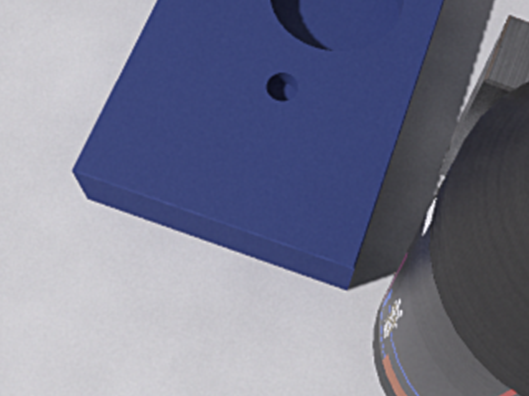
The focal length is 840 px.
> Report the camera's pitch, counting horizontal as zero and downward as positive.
~69°
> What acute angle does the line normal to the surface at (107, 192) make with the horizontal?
~0°
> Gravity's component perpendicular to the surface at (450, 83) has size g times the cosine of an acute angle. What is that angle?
~0°
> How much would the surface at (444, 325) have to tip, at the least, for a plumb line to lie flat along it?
~0°
